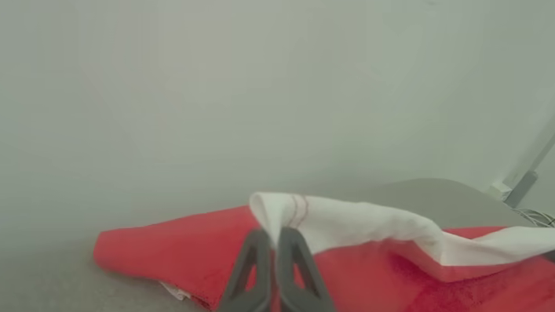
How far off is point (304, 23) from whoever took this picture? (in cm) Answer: approx. 48.0 centimeters
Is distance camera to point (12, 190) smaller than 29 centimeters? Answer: no
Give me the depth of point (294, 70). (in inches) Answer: approx. 20.0 inches
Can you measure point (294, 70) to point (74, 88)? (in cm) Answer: approx. 25.5 centimeters
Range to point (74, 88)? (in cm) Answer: approx. 36.6 centimeters
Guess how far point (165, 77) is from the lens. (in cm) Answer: approx. 41.4 centimeters
